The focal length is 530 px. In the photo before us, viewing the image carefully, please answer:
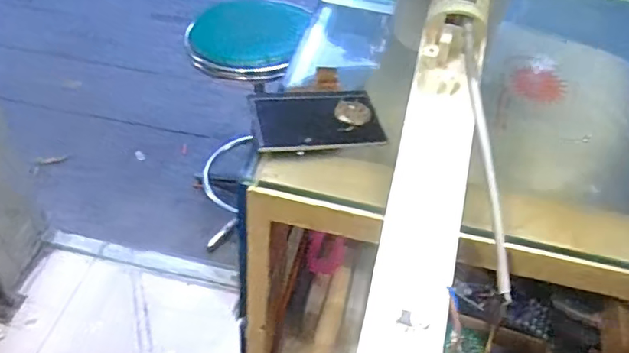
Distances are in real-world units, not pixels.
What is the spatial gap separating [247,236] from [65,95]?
46.40 inches

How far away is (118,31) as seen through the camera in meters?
1.491

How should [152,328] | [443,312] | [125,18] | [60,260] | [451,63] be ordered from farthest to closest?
[125,18]
[60,260]
[152,328]
[451,63]
[443,312]

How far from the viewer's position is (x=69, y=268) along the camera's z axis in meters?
1.344

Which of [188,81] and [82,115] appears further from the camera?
[188,81]

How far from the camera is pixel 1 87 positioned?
3.725ft

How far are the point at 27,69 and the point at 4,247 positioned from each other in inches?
16.22

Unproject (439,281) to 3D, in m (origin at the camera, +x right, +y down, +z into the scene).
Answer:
(0.077, 0.064, 0.327)

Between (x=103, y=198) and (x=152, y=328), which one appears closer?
(x=152, y=328)

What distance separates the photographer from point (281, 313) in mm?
638

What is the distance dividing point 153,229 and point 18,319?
51.9 cm

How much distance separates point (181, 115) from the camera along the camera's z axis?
1782 mm

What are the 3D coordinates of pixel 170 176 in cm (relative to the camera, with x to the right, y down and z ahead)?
(-48.0, 0.1, 178.1)

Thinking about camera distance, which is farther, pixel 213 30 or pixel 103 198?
pixel 103 198

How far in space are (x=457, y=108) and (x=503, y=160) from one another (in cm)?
23.7

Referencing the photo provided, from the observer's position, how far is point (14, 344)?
3.850 ft

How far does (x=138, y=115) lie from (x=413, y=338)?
59.12 inches

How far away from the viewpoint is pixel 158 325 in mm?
1241

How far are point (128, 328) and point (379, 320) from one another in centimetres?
105.4

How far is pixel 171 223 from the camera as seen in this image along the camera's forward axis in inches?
68.56

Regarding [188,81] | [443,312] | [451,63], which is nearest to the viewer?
[443,312]

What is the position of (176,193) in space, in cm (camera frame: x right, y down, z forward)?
(-46.0, 5.7, 178.1)

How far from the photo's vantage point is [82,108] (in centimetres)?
147.1
